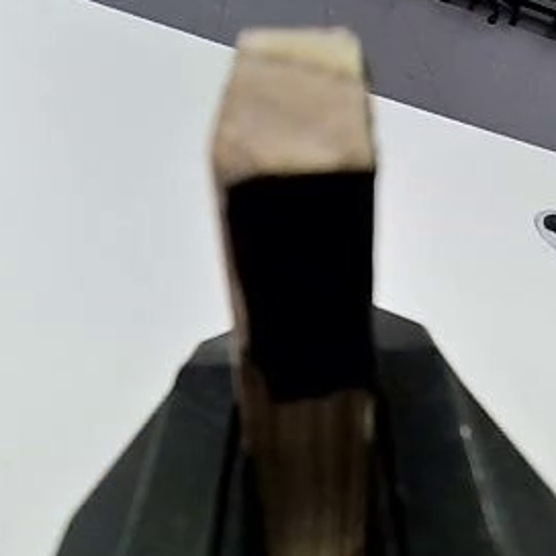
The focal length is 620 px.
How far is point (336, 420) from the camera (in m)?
0.062
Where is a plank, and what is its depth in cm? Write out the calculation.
Location: (309, 428)
Edges: (238, 398), (371, 398)
Size in the image = 371 - 238 = 133 px
Physical size ≈ 1.3 cm
Depth = focal length * physical size / size in the image = 620 * 1.3 / 133 = 6.1 cm
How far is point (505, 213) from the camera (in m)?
0.441
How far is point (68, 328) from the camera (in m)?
0.259
